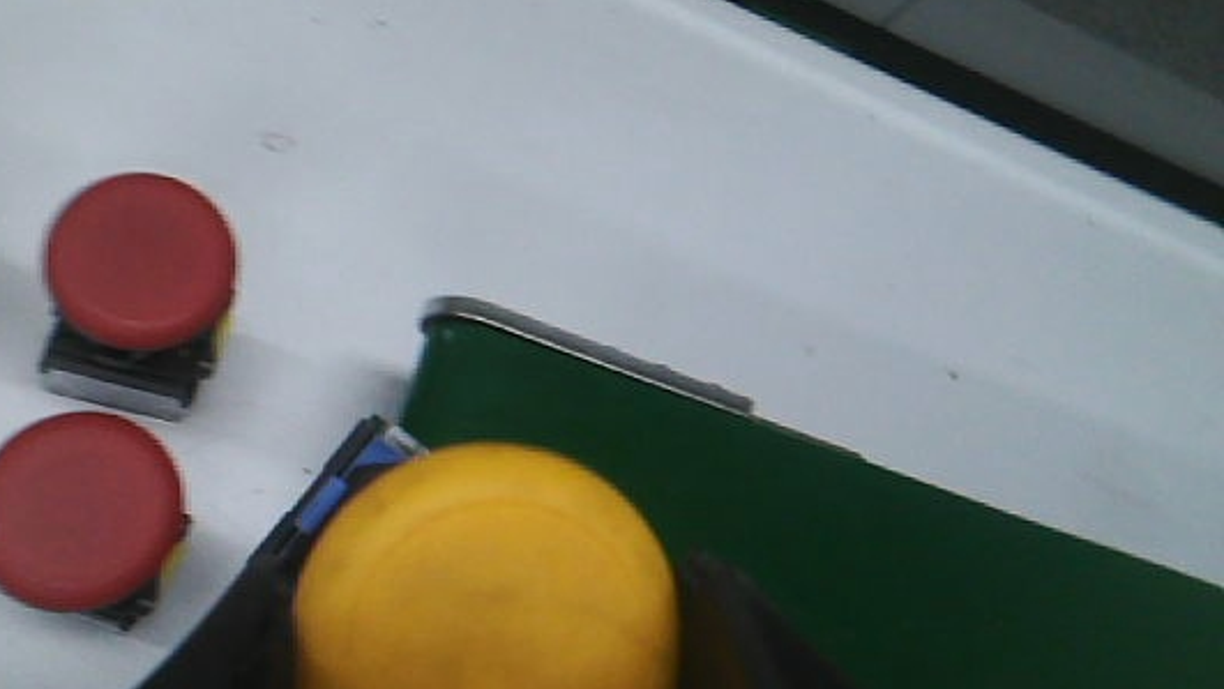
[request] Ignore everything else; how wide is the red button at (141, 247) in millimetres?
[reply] Around 37 mm.
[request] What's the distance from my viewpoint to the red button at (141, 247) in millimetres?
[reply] Around 233 mm.
